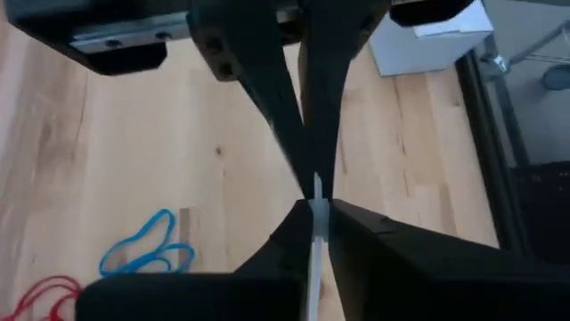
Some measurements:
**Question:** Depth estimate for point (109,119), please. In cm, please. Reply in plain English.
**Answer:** Looking through the camera, point (109,119) is about 29.7 cm away.

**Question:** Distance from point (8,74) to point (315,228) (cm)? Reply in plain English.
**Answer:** The direct distance between point (315,228) and point (8,74) works out to 37.3 cm.

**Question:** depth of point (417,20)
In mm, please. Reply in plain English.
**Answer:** The distance between the lens and point (417,20) is 152 mm.

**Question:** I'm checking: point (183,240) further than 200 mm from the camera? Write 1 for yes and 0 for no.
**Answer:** 1

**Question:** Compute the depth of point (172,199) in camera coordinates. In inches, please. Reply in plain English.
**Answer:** The camera sees point (172,199) at a depth of 11.3 in.

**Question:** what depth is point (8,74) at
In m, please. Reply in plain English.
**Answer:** Measured from the camera, point (8,74) is 0.292 m away.

